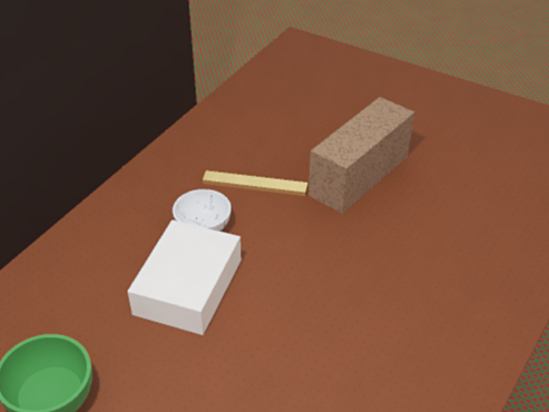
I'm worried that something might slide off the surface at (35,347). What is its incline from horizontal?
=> 82°.
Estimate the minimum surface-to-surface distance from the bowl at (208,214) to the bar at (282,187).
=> 0.058 meters.
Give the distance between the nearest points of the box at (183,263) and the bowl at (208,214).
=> 0.005 meters.
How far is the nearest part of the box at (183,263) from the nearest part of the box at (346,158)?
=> 0.171 meters.
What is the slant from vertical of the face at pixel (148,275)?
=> 90°.
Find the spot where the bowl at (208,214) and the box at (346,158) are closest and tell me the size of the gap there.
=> 0.130 meters.
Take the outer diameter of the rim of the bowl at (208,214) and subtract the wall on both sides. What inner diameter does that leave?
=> 0.079 meters.
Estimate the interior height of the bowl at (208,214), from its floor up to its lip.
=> 0.032 meters.
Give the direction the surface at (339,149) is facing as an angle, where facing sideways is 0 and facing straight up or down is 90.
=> 90°.
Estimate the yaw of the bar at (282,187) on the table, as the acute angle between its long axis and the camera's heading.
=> 80°.
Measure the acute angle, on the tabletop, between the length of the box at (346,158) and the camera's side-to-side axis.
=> 50°.
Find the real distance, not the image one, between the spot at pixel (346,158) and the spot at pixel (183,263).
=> 0.286 meters.
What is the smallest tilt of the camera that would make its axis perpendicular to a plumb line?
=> 42°.
